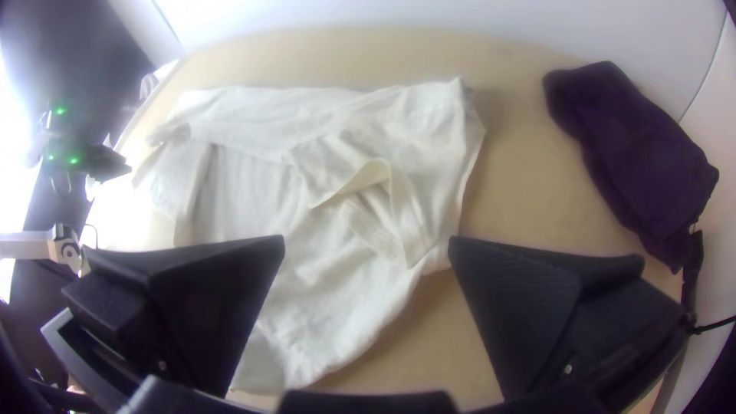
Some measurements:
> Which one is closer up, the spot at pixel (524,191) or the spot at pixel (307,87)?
The spot at pixel (524,191).
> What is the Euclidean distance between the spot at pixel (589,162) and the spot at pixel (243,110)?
About 50.8 centimeters.
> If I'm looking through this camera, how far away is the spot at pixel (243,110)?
About 40.4 centimeters.
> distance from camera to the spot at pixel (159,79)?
About 79.4 centimeters.
